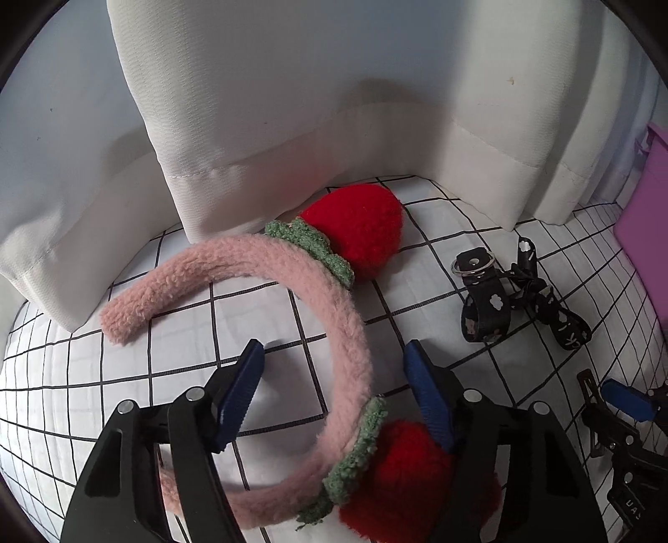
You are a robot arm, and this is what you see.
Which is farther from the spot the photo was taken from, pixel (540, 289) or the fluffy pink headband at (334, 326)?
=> Pixel (540, 289) lies farther out.
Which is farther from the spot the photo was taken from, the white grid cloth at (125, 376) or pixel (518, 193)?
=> Pixel (518, 193) lies farther out.
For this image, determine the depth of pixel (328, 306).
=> I'd estimate 10.3 centimeters.
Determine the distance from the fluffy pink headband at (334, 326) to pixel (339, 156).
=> Roughly 12.3 centimeters.
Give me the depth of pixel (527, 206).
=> Approximately 18.4 centimeters.
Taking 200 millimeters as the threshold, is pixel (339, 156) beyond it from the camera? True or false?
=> false
